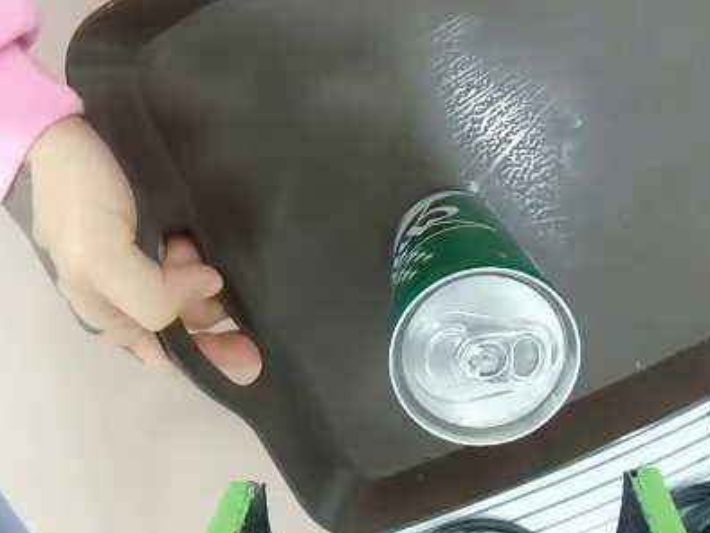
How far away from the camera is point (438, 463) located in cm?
34.0

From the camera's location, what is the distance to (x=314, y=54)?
0.283m

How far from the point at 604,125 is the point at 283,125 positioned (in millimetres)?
148

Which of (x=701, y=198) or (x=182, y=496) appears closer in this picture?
(x=701, y=198)

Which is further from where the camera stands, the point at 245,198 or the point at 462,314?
the point at 245,198

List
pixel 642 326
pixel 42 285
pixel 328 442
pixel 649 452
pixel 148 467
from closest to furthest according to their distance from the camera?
pixel 642 326 < pixel 328 442 < pixel 42 285 < pixel 148 467 < pixel 649 452

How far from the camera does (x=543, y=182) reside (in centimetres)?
29.2

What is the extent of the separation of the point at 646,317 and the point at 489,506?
48.1cm

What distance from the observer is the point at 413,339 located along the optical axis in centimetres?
17.8

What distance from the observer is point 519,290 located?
0.577 ft

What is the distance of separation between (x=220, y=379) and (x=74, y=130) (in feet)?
0.423

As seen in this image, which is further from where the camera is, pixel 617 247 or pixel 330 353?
pixel 330 353

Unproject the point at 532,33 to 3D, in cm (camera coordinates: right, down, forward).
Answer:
(8.0, -10.5, 27.4)

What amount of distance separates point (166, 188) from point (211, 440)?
0.316 metres

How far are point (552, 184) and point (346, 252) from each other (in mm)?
102

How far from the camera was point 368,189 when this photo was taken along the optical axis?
299mm

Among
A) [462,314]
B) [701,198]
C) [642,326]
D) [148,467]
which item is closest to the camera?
[462,314]

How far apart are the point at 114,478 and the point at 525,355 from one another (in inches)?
19.92

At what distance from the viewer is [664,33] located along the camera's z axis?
0.269 m

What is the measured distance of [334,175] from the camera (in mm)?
298

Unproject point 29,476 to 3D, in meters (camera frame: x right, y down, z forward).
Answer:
(-0.327, 0.209, 0.576)

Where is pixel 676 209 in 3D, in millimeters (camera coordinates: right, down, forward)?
(157, -29, 291)

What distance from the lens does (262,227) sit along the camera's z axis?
30.8 centimetres
